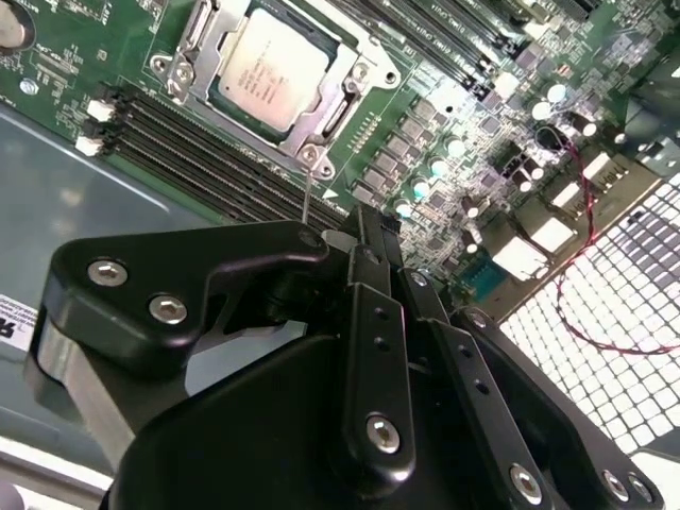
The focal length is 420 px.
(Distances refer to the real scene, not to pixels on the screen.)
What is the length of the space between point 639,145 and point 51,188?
0.274 metres

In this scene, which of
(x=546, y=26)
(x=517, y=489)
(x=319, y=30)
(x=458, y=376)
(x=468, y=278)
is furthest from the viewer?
(x=468, y=278)

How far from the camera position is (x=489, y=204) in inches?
8.78

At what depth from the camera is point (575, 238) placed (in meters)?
0.202

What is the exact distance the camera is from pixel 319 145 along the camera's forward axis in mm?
210

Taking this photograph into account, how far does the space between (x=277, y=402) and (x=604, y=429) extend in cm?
13.5

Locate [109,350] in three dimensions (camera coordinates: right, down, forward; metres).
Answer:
(-0.037, 0.016, 0.068)

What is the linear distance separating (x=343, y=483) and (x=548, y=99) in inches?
7.46

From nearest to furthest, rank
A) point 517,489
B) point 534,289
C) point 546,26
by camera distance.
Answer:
point 517,489 < point 546,26 < point 534,289

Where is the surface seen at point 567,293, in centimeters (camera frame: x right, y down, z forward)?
(10.6, 1.9, 19.2)

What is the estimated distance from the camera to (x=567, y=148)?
0.624ft

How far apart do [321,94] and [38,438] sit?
16.6 cm

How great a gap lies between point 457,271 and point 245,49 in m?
0.164

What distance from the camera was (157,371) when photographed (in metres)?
0.069

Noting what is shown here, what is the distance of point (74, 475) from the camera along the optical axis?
4.52 inches

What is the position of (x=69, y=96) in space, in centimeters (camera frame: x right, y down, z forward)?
(-13.5, -7.9, 20.9)

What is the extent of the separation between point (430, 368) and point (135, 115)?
0.191m

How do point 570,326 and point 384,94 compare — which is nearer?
point 570,326

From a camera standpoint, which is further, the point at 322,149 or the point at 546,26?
the point at 322,149

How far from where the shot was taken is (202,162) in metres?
0.221

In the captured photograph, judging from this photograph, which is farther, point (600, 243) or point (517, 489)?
point (600, 243)

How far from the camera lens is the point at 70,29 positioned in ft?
0.633

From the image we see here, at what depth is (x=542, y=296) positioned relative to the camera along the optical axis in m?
0.205
